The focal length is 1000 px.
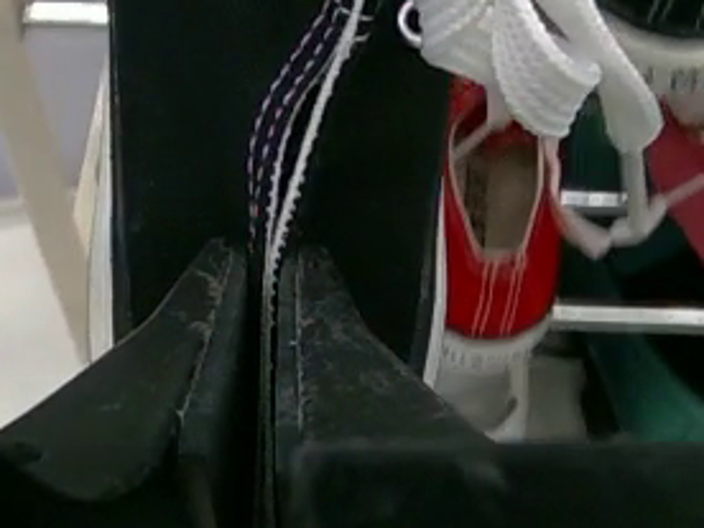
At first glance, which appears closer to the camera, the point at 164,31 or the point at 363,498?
the point at 363,498

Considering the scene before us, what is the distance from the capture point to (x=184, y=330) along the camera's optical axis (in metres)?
0.105

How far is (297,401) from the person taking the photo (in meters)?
0.088

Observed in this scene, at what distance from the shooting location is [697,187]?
402 mm

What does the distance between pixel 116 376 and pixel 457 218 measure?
260 mm

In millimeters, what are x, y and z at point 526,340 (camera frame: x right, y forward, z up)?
(64, 375, -27)

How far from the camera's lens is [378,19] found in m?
0.134

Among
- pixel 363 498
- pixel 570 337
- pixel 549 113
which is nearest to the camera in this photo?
pixel 363 498

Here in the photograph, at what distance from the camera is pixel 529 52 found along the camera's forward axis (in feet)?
0.407

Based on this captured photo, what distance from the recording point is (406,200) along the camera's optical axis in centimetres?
14.3

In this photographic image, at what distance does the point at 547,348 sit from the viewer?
0.590 m

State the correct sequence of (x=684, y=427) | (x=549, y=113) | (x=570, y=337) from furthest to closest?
(x=570, y=337) > (x=684, y=427) > (x=549, y=113)

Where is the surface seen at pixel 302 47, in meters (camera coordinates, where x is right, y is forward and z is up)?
(-0.007, 0.137, 0.030)

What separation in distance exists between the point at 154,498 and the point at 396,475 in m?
0.033

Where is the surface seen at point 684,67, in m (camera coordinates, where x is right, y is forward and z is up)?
(0.080, 0.240, 0.048)

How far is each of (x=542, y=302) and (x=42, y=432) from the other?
0.987ft

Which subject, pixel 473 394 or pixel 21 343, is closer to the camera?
pixel 473 394

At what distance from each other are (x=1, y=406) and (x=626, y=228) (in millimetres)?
369

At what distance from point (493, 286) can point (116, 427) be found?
27.1 centimetres

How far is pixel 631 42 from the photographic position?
234mm

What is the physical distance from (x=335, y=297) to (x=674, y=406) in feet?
1.296

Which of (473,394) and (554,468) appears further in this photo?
(473,394)

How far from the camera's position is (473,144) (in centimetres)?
36.2
